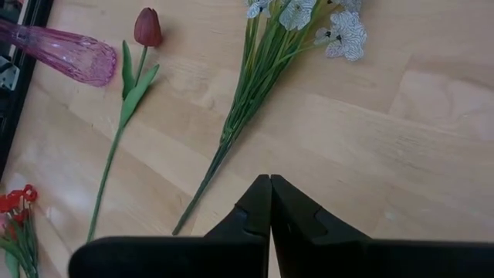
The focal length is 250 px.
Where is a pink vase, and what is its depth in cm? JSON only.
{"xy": [78, 55], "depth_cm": 33.6}
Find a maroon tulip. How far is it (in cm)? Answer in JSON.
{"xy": [148, 37], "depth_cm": 30.4}
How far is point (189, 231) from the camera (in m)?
0.261
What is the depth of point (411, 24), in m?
0.176
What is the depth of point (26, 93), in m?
0.548
